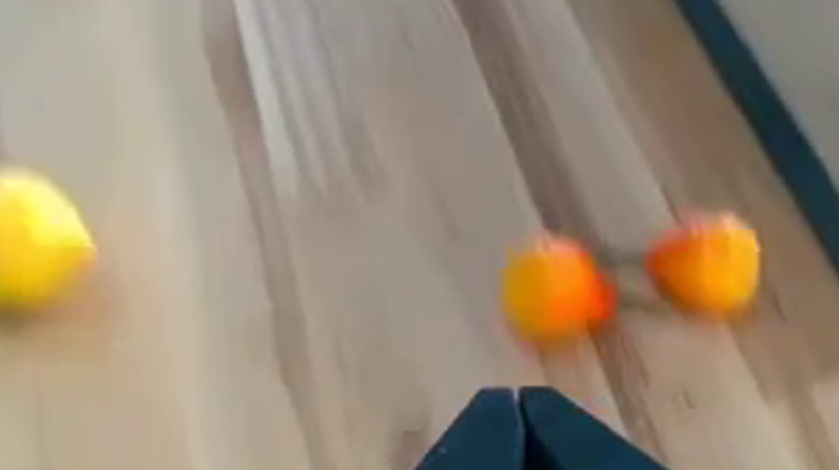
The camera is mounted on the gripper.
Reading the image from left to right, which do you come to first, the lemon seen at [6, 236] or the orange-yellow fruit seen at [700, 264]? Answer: The lemon.
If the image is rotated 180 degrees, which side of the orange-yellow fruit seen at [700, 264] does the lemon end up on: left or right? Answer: Right.
